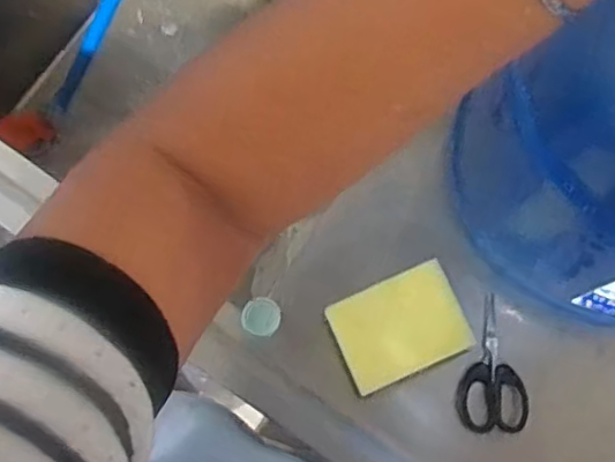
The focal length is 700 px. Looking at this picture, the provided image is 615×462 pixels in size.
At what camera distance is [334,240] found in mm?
588

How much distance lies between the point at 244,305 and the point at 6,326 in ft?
1.23

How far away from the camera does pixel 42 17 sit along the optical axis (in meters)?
0.98

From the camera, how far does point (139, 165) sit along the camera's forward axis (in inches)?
9.77

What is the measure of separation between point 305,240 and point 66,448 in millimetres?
399

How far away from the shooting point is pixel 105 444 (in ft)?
0.69

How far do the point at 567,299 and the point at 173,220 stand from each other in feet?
1.17

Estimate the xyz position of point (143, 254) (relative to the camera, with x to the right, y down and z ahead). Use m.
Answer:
(-0.055, 0.008, 0.234)

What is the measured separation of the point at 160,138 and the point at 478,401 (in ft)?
1.36

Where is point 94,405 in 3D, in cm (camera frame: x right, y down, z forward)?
(-6.4, 5.2, 20.8)

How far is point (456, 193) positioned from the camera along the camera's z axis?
22.28 inches

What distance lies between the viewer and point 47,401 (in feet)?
0.65

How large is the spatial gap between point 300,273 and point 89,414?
0.39m

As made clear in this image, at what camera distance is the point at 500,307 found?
592mm

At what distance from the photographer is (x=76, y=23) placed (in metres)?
1.03

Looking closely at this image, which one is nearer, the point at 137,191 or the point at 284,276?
the point at 137,191

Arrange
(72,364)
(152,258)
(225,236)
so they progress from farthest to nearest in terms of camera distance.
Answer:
1. (225,236)
2. (152,258)
3. (72,364)

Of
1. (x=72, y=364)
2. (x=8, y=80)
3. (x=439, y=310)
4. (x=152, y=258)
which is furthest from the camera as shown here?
(x=8, y=80)

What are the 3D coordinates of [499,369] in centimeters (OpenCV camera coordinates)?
(15.8, 11.4, 57.7)

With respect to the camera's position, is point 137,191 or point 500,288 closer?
point 137,191

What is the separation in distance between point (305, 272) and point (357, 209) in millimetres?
69

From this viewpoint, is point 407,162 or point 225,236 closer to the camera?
point 225,236

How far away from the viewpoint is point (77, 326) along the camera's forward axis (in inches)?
8.42
